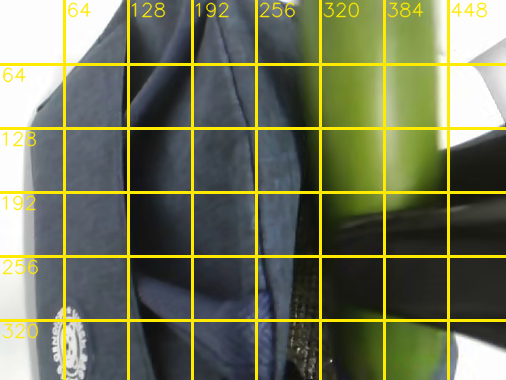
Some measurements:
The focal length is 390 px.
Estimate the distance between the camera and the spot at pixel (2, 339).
The spot at pixel (2, 339) sits about 19.5 cm away.
